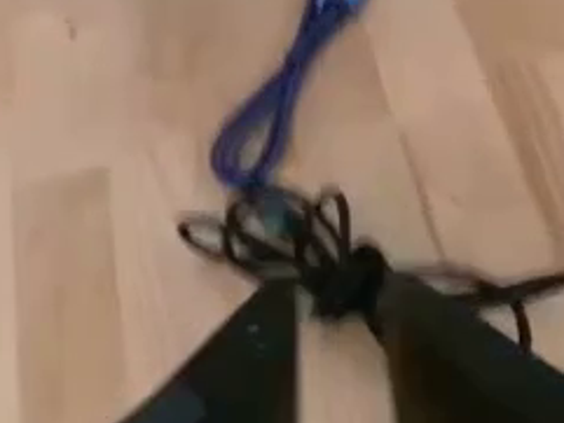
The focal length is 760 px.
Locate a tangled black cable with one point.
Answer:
(312, 239)

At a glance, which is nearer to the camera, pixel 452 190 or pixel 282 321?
pixel 282 321

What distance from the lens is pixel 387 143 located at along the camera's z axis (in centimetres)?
35.3

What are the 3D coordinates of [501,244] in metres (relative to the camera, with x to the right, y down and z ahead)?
(0.093, 0.014, 0.323)

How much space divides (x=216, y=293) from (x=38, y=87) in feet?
0.519

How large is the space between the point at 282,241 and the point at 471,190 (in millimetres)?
87

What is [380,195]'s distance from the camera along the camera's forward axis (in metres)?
0.342

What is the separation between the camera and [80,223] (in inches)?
14.11

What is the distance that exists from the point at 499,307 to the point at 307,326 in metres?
0.079

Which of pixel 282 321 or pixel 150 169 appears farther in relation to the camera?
pixel 150 169

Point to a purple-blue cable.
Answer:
[289, 89]

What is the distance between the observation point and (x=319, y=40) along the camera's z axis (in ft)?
1.253

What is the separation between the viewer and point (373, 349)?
312 mm

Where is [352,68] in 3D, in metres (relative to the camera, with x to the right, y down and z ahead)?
(0.035, -0.071, 0.376)

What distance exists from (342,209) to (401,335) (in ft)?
0.794

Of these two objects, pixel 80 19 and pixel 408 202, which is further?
pixel 80 19

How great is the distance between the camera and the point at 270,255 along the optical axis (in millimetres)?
333

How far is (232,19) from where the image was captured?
1.315 ft

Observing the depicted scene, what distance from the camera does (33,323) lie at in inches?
13.34
